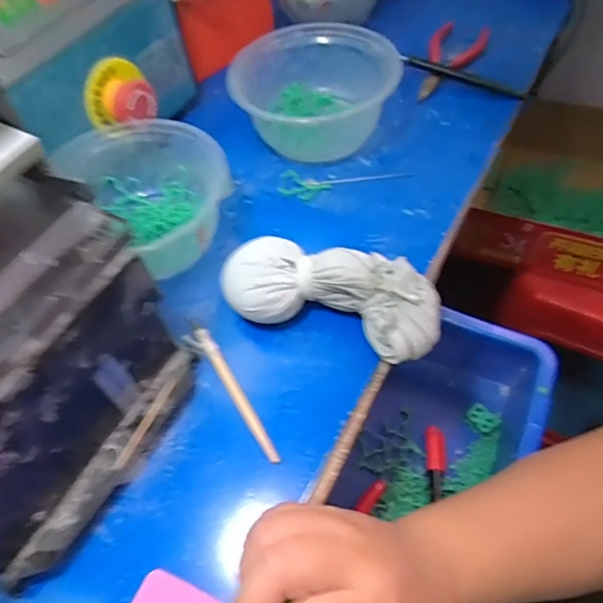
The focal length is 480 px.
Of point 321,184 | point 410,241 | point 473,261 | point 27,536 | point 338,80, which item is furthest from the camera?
point 473,261

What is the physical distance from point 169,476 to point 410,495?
210 mm

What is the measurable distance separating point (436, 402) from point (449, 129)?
24.3cm

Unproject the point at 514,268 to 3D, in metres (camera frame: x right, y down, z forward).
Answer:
(0.296, -0.044, 0.671)

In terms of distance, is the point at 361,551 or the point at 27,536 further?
the point at 27,536

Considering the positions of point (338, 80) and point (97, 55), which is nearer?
point (97, 55)

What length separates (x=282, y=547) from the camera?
192 mm

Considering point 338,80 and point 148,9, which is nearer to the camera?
point 148,9

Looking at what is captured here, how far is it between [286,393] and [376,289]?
8.6 cm

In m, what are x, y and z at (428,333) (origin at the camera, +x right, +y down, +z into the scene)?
(0.078, 0.020, 0.294)

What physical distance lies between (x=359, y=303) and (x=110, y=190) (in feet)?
0.731

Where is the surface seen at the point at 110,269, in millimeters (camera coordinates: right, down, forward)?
(-88, -14, 223)

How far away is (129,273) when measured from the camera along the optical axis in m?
0.234

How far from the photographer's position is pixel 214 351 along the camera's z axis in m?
0.314

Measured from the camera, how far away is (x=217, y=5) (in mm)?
450

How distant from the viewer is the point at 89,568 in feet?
0.838

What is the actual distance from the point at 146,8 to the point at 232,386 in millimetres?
304

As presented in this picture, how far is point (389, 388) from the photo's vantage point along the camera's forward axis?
43.2cm

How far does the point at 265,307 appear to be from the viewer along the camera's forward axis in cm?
30.4

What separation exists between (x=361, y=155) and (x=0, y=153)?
31.0 centimetres

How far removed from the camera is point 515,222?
62.1 centimetres

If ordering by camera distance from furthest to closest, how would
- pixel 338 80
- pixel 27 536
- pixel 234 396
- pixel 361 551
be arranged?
1. pixel 338 80
2. pixel 234 396
3. pixel 27 536
4. pixel 361 551

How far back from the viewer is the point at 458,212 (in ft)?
1.221
